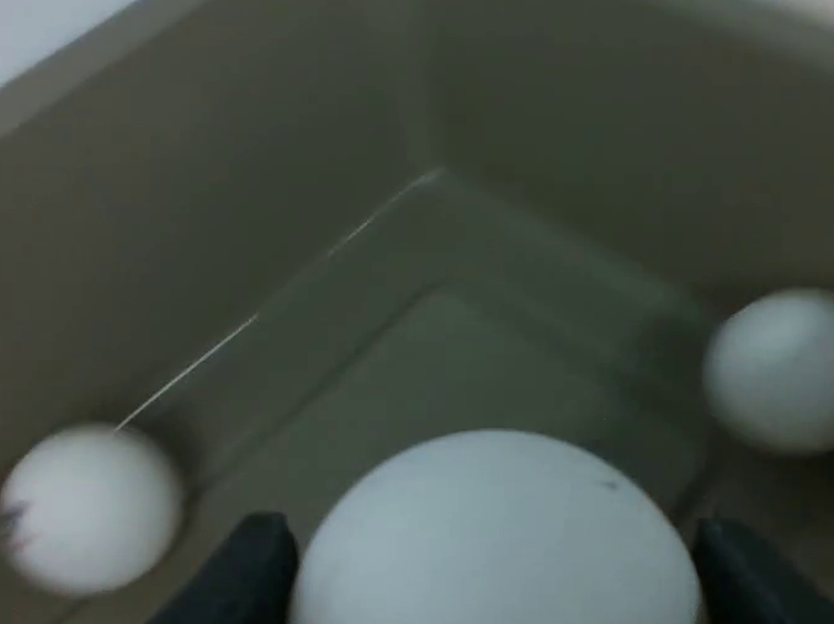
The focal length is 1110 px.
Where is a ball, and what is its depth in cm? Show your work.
Location: (90, 494)
Opposite edges: (80, 426), (105, 591)
Span in pixels = sqrt((105 - 80)**2 + (591 - 426)**2) = 167 px
Actual span ~ 4.0 cm
Distance = focal length * actual span / span in pixels = 1110 * 4.0 / 167 = 26.6 cm
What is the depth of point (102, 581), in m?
0.26
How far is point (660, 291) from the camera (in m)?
0.33
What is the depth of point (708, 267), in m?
0.31
